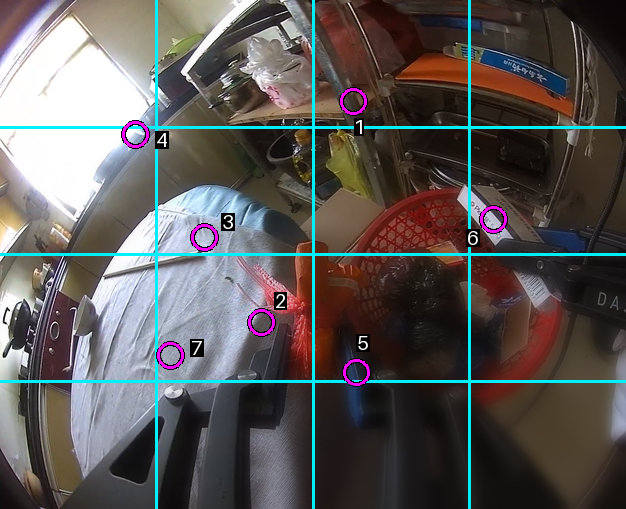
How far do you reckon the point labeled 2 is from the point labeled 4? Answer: 72.9 inches
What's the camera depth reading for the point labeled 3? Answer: 12.1 inches
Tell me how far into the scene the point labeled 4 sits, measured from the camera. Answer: 45.9 inches
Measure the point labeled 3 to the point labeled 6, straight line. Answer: 12.9 inches
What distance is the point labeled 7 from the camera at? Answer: 9.6 inches
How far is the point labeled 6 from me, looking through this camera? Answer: 5.0 inches
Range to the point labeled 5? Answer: 3.2 inches
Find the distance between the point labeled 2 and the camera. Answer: 7.7 inches
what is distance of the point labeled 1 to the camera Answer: 13.5 inches
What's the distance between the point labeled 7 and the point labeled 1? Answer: 18.8 inches
